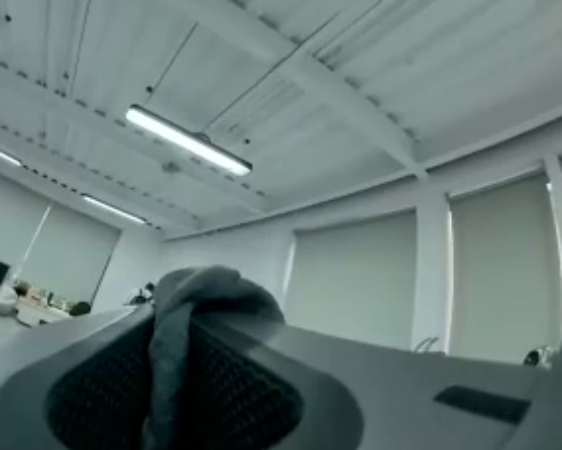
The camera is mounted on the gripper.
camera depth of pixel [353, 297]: 3.1 m
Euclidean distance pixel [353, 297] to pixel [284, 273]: 0.9 m
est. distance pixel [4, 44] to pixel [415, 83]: 3.5 m
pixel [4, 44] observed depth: 1.6 m
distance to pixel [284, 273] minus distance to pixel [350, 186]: 0.7 m
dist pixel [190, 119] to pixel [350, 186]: 1.7 m
